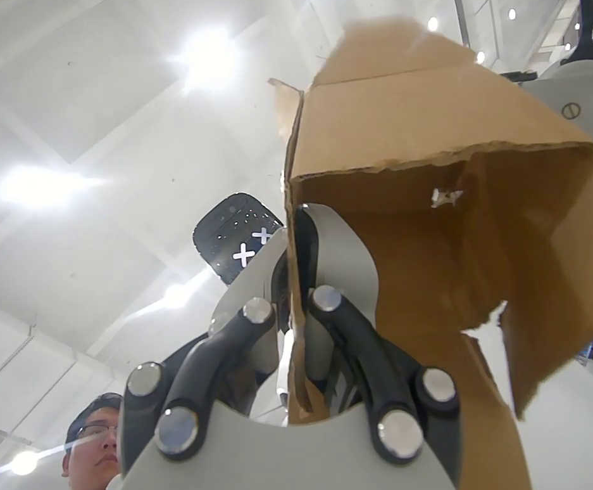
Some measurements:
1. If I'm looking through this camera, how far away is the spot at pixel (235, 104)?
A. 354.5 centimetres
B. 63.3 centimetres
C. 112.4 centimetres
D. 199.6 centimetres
A
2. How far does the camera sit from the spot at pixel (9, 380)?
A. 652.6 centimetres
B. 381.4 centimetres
B
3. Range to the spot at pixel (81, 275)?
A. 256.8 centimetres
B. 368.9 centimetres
B
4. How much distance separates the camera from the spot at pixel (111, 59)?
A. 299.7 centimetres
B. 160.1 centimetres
A
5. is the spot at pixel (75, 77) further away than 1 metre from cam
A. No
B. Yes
B
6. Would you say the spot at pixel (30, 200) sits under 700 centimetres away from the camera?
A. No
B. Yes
B
